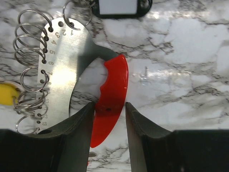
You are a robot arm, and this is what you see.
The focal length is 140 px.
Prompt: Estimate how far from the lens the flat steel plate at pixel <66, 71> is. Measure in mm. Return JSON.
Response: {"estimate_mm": 133}

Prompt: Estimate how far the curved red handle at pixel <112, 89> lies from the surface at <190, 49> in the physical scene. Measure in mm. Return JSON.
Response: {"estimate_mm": 85}

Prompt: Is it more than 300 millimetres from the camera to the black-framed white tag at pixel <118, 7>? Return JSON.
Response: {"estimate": false}

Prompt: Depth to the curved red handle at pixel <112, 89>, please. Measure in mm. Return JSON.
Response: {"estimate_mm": 138}

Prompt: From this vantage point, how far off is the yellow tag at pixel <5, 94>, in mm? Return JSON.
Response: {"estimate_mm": 133}

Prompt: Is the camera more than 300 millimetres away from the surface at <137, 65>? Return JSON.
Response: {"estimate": false}

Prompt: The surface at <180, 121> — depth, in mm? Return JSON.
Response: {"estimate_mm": 174}

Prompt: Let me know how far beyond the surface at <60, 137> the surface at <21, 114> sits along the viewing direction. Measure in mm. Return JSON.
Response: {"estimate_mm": 89}

